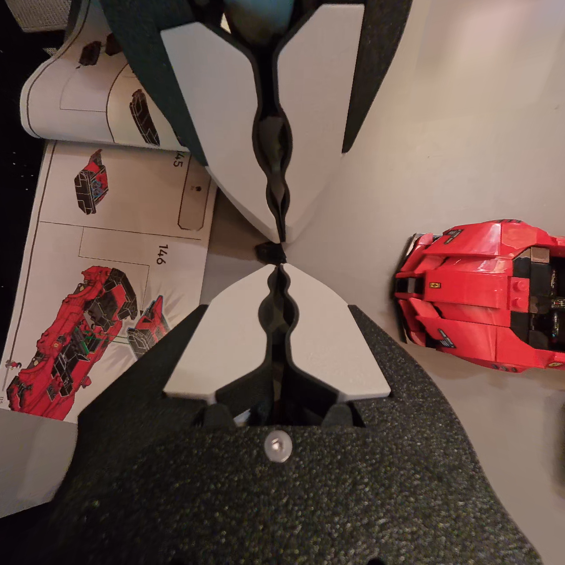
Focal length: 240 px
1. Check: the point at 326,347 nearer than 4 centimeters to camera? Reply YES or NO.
NO
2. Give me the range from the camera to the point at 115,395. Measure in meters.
0.063 meters
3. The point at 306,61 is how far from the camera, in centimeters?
7.8 centimeters
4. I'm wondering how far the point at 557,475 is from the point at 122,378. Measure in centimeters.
20.8 centimeters
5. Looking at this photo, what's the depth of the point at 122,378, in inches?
2.6 inches
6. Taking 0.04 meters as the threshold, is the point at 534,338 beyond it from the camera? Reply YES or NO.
YES
